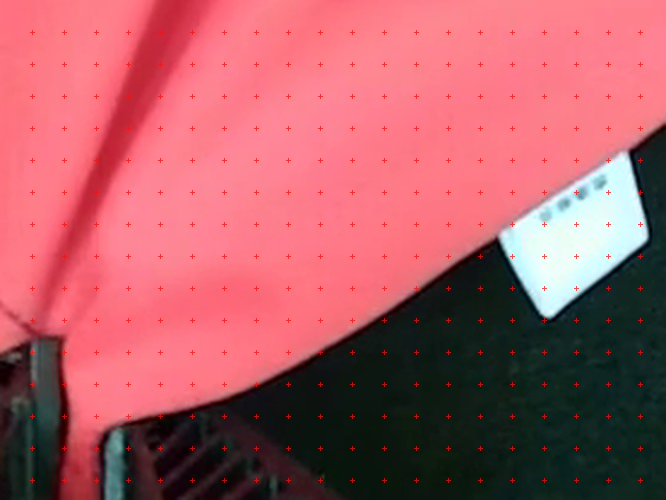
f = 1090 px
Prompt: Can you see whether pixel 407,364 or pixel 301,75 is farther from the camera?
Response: pixel 407,364

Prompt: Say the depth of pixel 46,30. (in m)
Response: 0.116

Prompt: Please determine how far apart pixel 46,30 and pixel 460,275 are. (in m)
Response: 0.074

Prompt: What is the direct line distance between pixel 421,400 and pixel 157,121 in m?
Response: 0.076

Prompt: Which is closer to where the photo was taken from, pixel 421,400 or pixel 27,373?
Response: pixel 27,373

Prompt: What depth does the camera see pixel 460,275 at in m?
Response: 0.163

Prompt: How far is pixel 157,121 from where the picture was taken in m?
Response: 0.124

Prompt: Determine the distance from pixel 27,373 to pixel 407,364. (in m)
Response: 0.070

